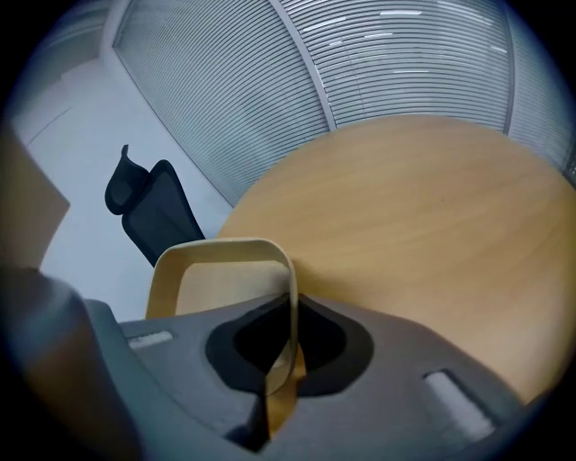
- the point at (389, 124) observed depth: 0.363 m
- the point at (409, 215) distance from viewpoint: 0.153 m
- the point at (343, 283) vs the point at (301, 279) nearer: The point at (343, 283)
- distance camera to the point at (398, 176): 0.203 m
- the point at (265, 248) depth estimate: 0.143 m
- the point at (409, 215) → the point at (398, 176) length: 0.098 m
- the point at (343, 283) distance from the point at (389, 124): 0.584 m
